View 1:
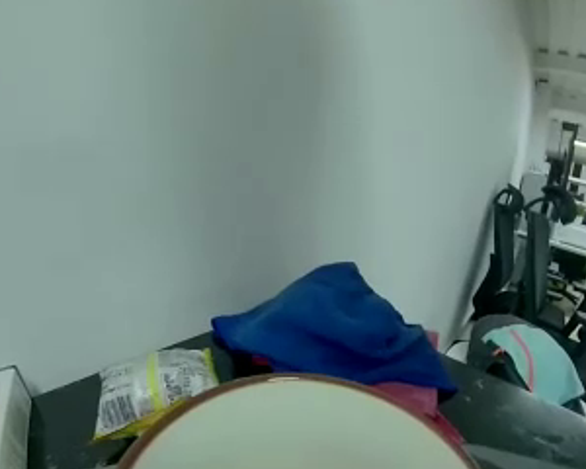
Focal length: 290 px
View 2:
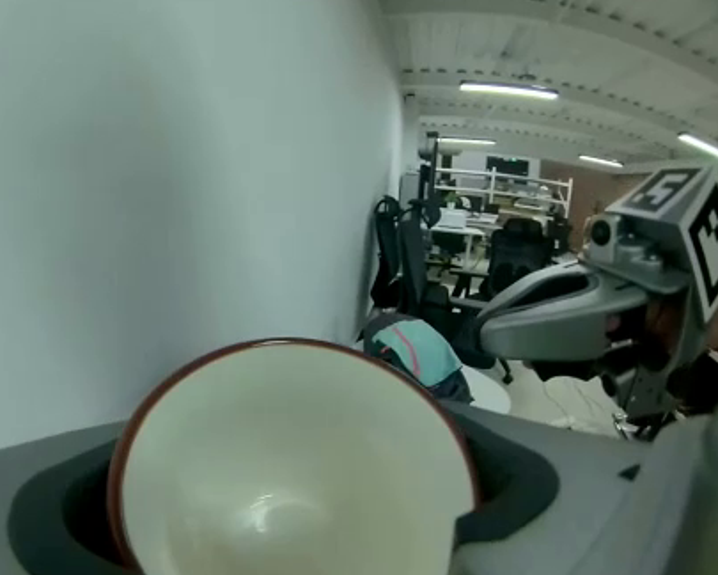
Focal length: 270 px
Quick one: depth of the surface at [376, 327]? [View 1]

Roughly 18.8 cm.

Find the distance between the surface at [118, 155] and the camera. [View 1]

Roughly 20.0 cm.

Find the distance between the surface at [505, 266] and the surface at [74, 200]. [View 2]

Roughly 240.9 cm.

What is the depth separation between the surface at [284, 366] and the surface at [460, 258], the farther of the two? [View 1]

Roughly 98.8 cm.

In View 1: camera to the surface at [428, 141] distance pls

Roughly 63.8 cm.

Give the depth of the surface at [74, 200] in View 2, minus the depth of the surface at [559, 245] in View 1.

-242.7 cm.

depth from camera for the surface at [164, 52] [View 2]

Roughly 20.8 cm.

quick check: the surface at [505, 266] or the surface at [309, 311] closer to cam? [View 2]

The surface at [309, 311].

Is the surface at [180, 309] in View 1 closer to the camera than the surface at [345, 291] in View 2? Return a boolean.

True

